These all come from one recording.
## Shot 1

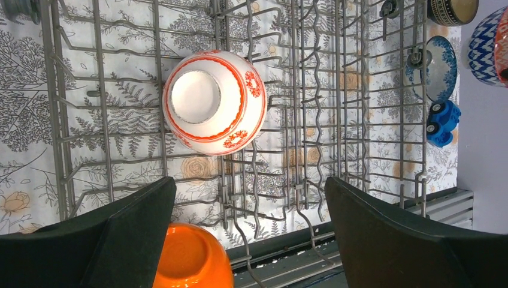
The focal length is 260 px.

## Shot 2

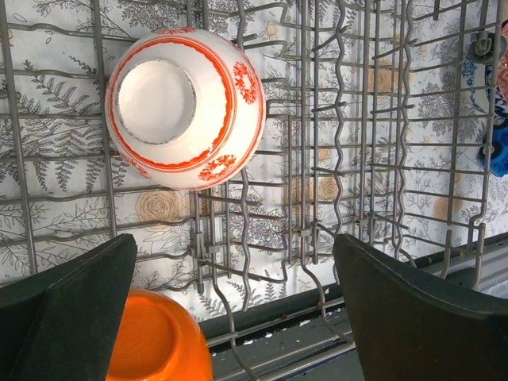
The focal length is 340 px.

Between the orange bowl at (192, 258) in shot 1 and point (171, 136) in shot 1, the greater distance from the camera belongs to point (171, 136) in shot 1.
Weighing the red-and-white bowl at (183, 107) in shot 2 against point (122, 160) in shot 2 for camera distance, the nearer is the red-and-white bowl at (183, 107) in shot 2.
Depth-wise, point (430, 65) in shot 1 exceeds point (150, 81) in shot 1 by 0.207 m.
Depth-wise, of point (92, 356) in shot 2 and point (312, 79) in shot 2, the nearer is point (92, 356) in shot 2.
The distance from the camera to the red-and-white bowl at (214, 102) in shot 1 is 0.224 m.
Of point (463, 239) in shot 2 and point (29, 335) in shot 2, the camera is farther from point (463, 239) in shot 2.
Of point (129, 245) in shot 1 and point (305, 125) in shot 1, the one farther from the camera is point (305, 125) in shot 1.
